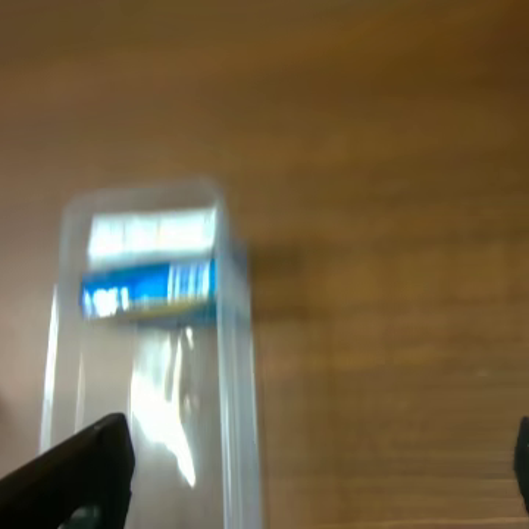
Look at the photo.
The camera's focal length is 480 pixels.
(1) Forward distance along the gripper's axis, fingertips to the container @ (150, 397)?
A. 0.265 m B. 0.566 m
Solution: A
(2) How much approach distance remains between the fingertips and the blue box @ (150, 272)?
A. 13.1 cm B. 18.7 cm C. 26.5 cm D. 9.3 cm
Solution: C
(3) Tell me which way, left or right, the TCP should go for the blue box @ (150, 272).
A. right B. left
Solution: B
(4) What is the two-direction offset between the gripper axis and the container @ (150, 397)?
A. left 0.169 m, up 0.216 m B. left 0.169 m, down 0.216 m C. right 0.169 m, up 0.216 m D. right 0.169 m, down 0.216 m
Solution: B
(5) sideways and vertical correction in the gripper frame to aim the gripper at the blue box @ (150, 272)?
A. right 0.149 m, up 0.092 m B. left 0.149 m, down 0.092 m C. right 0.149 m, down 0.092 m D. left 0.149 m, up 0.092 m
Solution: B
